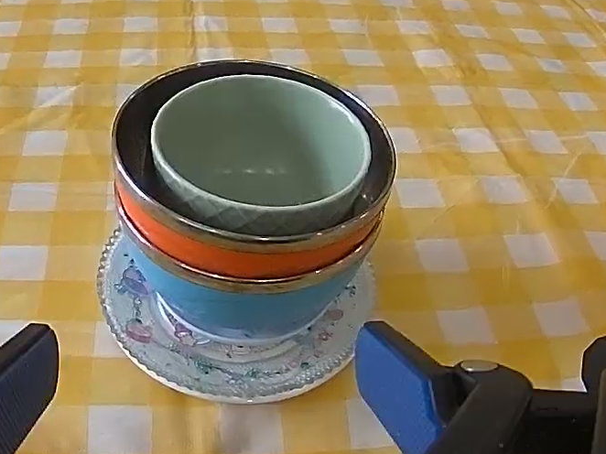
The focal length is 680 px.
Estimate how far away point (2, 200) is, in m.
0.424
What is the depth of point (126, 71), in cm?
53.8
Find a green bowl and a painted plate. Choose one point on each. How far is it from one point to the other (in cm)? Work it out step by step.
Green bowl: pixel (256, 154), depth ≈ 33.0 cm
Painted plate: pixel (195, 364), depth ≈ 32.2 cm
Difference across the image ≈ 10.6 cm
Depth difference = 33.0 − 32.2 = 0.8 cm
Distance = √(difference across the image² + depth difference²) = √(10.6² + 0.8²) = 10.6 cm
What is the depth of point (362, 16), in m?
0.623
